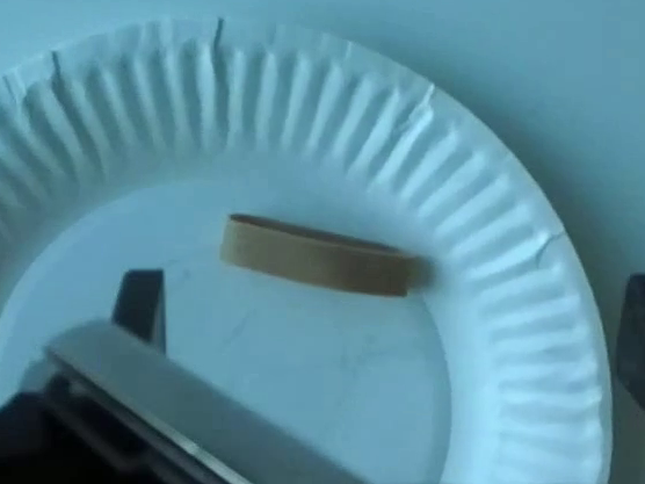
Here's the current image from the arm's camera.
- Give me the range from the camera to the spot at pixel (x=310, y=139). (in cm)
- 24.8 centimeters
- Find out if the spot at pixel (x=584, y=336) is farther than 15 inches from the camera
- no
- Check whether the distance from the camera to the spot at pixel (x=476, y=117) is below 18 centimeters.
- no
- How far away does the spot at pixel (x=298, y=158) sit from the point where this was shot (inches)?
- 9.8 inches
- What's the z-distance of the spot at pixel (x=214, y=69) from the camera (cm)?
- 23.8 centimeters
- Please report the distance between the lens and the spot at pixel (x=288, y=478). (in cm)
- 8.8 centimeters
